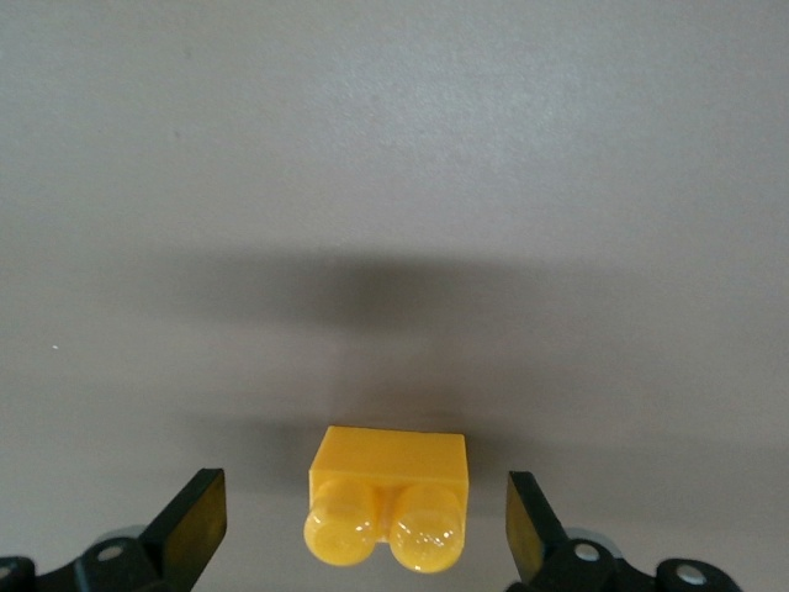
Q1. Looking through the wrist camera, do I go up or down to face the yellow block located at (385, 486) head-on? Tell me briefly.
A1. Direction: down.

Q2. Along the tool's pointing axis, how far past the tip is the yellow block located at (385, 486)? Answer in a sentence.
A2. That'd be 0.9 inches.

